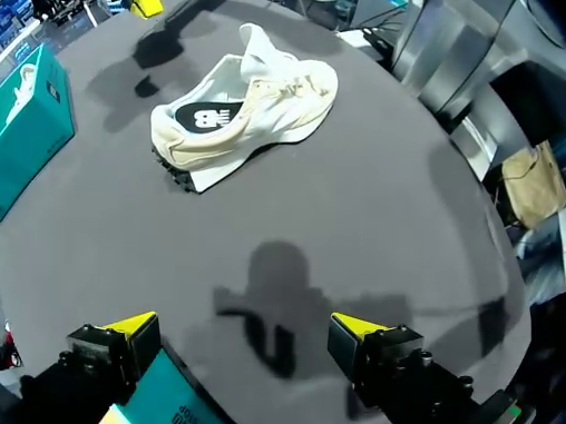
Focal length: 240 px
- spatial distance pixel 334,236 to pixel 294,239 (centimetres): 5.2
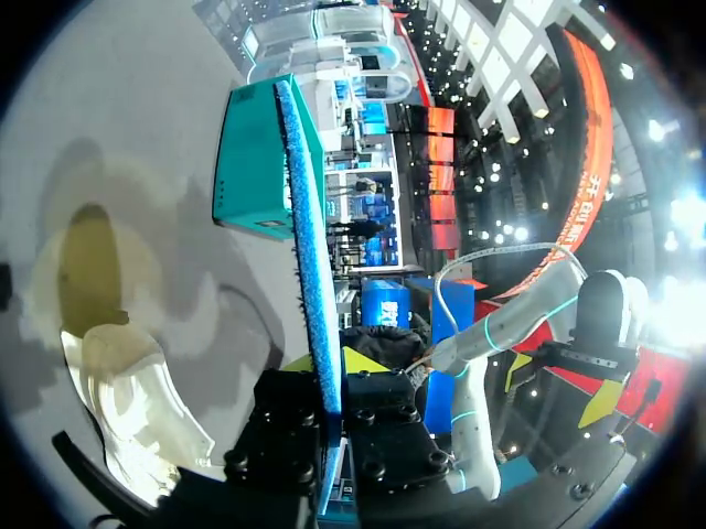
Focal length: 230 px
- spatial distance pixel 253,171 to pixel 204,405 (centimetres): 39.5
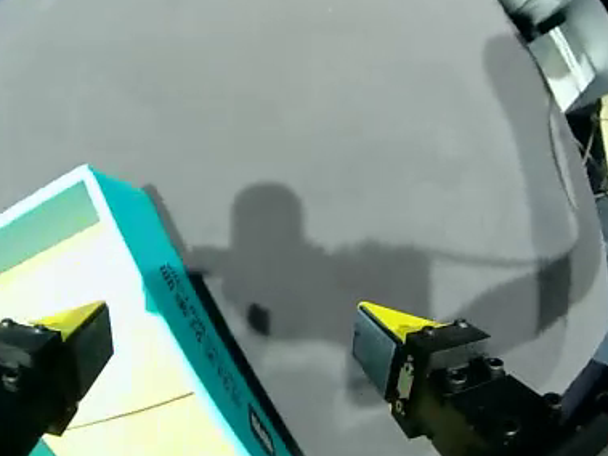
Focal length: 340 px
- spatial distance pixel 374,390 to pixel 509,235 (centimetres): 25.9
